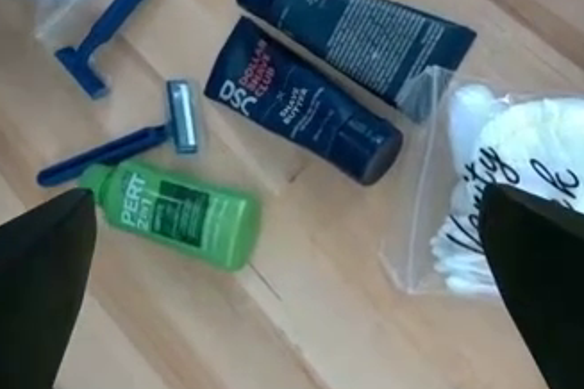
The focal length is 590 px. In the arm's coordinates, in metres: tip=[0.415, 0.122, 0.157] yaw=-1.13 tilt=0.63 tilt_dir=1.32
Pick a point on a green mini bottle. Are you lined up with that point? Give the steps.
Green mini bottle: at (177, 213)
Spot straight below the gripper: (450, 176)
Gap right in the image ≈ -0.122 m
Gap up in the image ≈ -0.021 m
Image right, in the arm's axes = (cos(yaw), sin(yaw)) = (cos(-1.13), sin(-1.13)) = (0.427, -0.904)
Image up, in the arm's axes = (-sin(yaw), cos(yaw)) = (0.904, 0.427)
Move = gap right × image right + gap up × image up = -0.122 × (0.427, -0.904) + (-0.021) × (0.904, 0.427) = (-0.071, 0.101) m
New position = tip + move = (0.415, 0.122) + (-0.071, 0.101) = (0.344, 0.223) m
Length of the move = √((-0.071)² + 0.101²) = 0.123 m
Lined up (within 0.02 m)? 0.123 ≥ 0.02, so no
